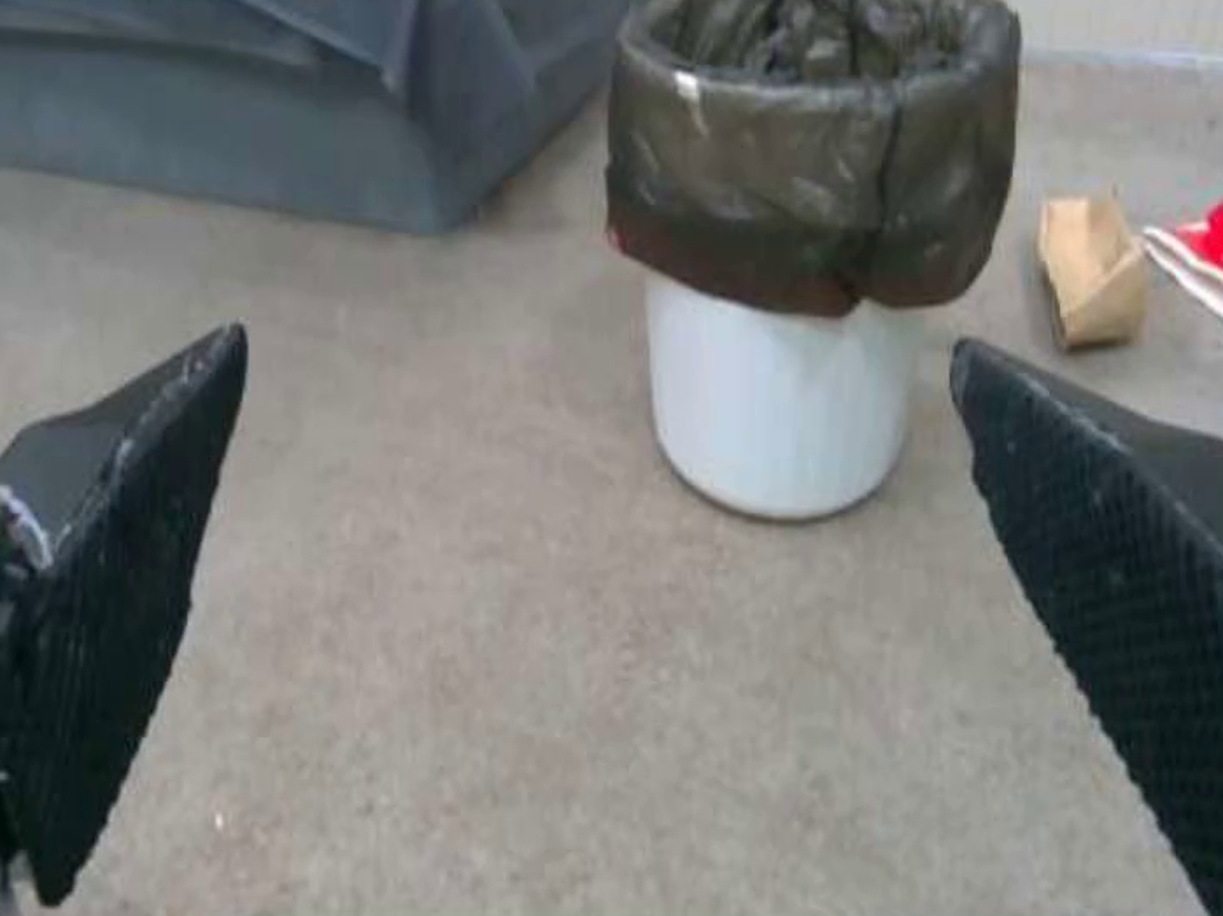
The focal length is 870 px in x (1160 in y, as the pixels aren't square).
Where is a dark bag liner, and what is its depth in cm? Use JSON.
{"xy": [815, 116], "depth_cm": 49.4}
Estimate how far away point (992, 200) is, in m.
0.542
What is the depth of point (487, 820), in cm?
48.7
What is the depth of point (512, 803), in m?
0.495
